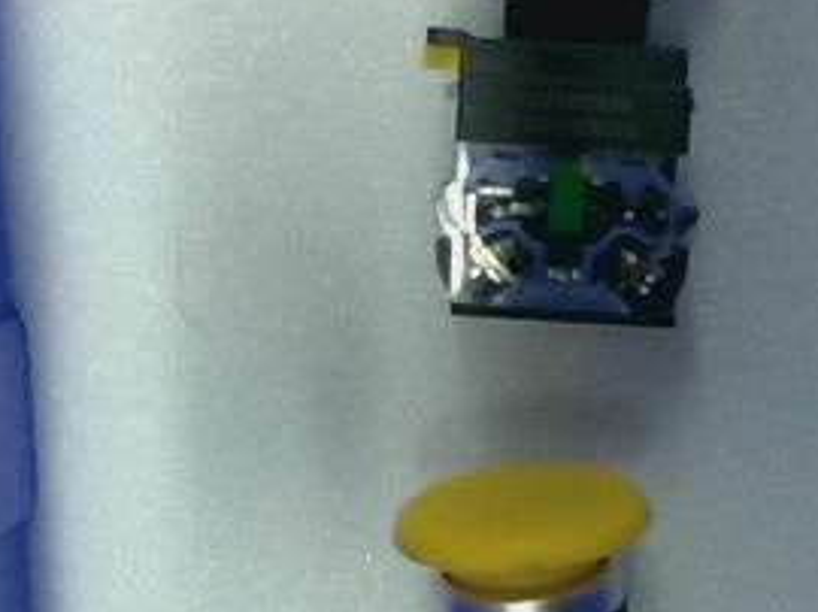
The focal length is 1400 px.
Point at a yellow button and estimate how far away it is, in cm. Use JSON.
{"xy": [516, 528], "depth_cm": 21.0}
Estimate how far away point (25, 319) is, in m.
0.227
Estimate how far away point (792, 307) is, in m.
0.226
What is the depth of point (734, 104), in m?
0.222
